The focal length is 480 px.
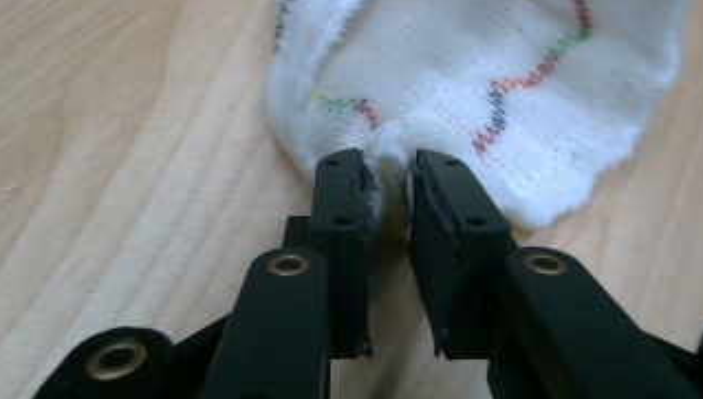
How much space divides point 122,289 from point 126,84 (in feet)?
0.184

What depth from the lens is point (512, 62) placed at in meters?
0.115

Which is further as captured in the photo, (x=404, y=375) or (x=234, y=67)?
(x=234, y=67)

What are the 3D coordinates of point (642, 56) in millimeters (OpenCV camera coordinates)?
(65, -32, 105)

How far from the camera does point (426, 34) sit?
0.398ft

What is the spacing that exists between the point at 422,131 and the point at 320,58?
0.030 m

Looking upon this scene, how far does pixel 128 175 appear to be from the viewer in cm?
11.6

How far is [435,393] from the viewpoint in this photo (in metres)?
0.097

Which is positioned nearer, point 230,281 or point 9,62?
point 230,281

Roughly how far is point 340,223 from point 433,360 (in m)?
0.043

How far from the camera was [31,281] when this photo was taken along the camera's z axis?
104 millimetres

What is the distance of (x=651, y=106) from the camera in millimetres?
107

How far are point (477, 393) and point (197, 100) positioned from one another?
9.7cm

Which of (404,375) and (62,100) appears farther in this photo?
(62,100)

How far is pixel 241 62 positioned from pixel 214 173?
3.5cm

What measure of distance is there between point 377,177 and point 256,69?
5.3cm

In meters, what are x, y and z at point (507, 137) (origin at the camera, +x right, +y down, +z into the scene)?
(0.035, -0.014, 0.108)

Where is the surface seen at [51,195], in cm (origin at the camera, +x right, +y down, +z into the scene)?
(-7.1, -0.1, 11.3)

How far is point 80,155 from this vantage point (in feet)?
0.385

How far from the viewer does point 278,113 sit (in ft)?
0.370

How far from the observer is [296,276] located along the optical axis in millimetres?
69
